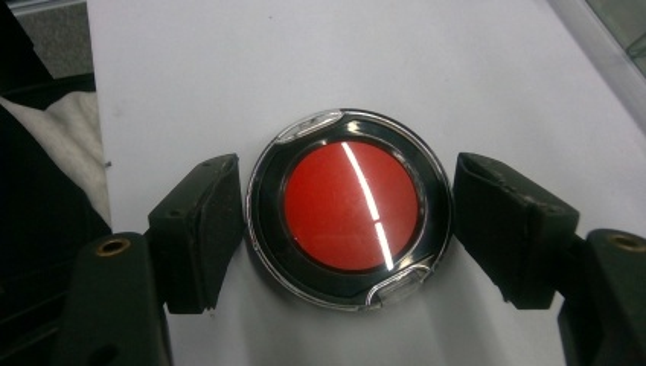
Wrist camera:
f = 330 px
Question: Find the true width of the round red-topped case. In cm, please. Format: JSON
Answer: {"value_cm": 5.5}

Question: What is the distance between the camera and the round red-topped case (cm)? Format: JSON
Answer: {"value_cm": 8.9}

